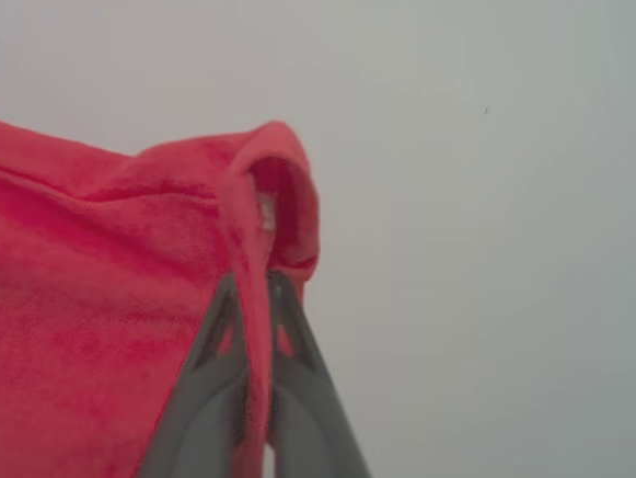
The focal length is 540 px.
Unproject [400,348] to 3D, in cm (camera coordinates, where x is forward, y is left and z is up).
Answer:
(42.4, -6.0, -8.1)

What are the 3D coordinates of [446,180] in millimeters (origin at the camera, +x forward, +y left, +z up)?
(394, -89, 42)

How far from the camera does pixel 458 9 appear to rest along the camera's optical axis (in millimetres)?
364

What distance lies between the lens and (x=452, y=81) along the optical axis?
37.6cm

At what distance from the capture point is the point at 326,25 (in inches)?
14.37

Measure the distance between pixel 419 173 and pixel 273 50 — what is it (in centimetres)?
13.5

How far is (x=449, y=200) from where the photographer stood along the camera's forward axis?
0.396 metres

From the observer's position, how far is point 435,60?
37.3cm

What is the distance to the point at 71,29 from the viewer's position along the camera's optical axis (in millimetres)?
355

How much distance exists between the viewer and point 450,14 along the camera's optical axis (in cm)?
36.5

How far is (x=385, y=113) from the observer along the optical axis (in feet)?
1.251

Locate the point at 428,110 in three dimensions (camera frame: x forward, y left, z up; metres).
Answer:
(0.381, -0.076, 0.090)

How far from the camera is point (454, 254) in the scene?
16.01 inches

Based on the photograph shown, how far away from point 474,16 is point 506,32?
0.077ft
